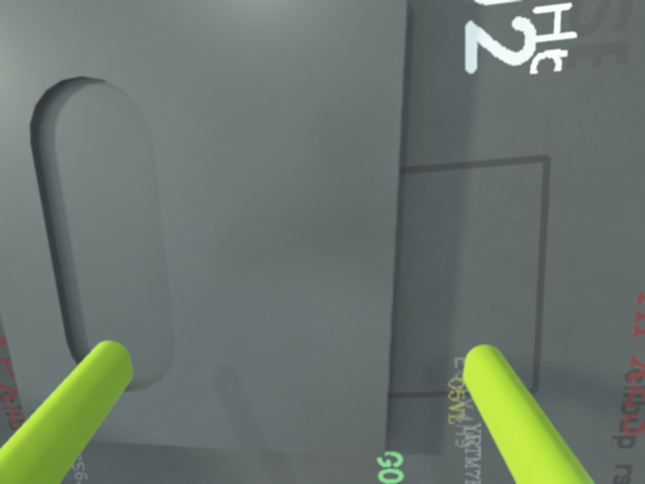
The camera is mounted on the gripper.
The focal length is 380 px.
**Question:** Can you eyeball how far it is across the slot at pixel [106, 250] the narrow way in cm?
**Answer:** 4.5

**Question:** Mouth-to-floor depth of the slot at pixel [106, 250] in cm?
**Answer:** 0.3

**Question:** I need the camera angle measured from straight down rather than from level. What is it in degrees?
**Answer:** 15

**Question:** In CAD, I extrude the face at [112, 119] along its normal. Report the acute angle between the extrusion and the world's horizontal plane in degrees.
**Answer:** 90

